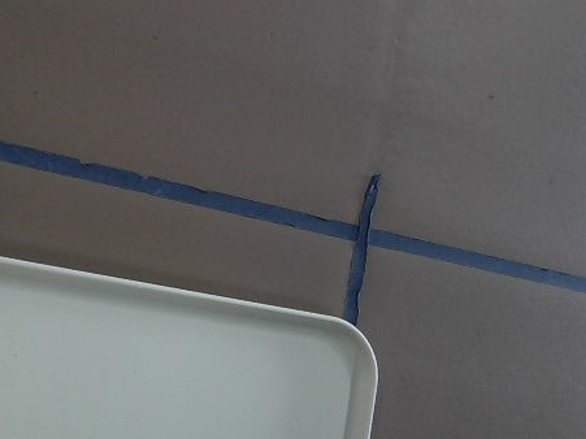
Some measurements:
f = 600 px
camera depth of pixel (546, 363)	16.0 in.
farther from camera (pixel (535, 433) vs pixel (44, 261))	Pixel (535, 433).
pixel (87, 318) distance to camera	12.0 in.
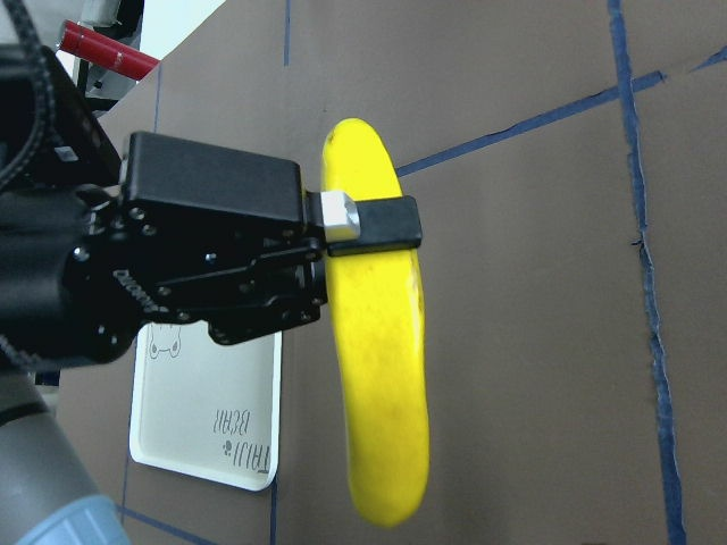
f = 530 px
camera depth of pixel (10, 66)	7.0 in.
farther from camera (pixel (570, 318) vs pixel (97, 512))	Pixel (570, 318).
pixel (22, 494) distance to camera	9.1 in.
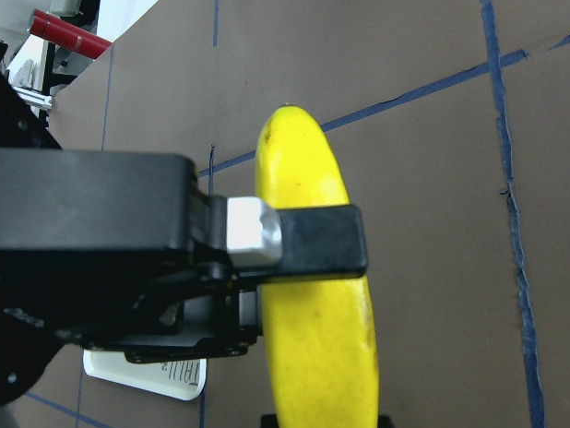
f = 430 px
camera depth of pixel (284, 151)	6.0 in.
farther from camera (pixel (158, 192) vs pixel (205, 303))	Pixel (205, 303).
pixel (363, 318) distance to camera	5.1 in.
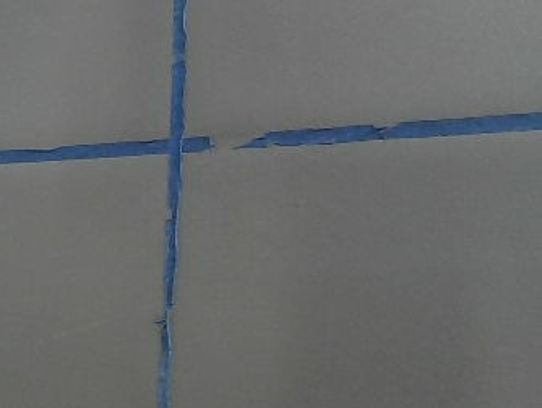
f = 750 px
camera depth of pixel (326, 285)	17.3 in.
pixel (390, 195) distance to camera	17.4 in.
